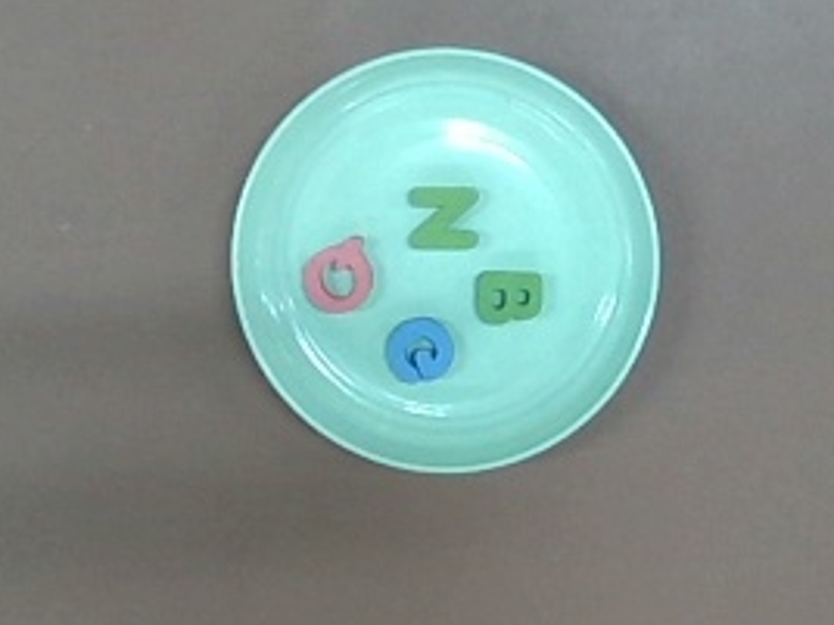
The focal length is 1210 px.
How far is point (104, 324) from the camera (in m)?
0.591
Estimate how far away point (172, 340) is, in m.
0.592
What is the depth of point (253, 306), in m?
0.565
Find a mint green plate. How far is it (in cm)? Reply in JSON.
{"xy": [440, 237], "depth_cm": 57.7}
